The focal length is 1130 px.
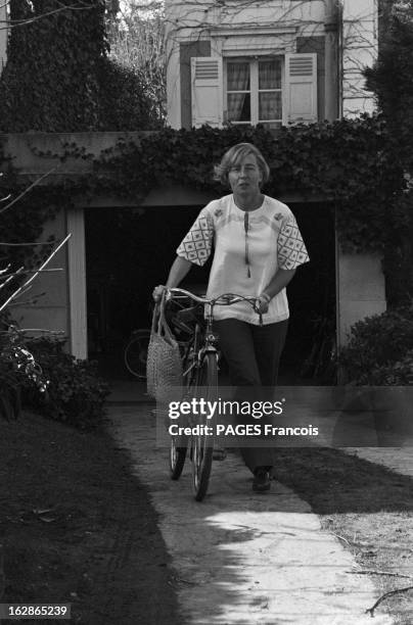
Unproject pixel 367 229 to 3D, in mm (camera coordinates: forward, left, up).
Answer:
(12320, -1753, 907)

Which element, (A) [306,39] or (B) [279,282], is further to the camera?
(A) [306,39]

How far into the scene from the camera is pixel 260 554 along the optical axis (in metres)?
4.76

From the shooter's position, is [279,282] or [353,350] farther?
[353,350]

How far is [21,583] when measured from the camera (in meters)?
4.05

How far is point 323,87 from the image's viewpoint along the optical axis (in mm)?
19078

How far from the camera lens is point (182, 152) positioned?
12125 mm

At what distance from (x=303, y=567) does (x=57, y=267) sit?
832 cm

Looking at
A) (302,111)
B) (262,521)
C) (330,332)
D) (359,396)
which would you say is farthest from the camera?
(302,111)

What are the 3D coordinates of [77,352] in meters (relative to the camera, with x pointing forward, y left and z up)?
(12.62, 1.44, -0.45)

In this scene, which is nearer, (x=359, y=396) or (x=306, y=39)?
(x=359, y=396)

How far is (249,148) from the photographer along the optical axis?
6.23 meters

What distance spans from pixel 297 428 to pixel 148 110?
14845 mm

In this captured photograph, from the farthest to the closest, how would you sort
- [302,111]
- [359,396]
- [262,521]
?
[302,111]
[359,396]
[262,521]

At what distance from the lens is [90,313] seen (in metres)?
19.5

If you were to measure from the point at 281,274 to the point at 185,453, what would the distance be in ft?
3.88

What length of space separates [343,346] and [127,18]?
20441 millimetres

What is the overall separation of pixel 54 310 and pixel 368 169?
3.77m

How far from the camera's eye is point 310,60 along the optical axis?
18.8 metres

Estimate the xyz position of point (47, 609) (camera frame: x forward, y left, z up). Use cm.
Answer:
(375, 53, -98)

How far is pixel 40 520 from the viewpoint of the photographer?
5.33 m

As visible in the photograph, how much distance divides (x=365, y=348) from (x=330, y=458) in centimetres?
404

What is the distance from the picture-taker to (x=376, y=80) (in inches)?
443
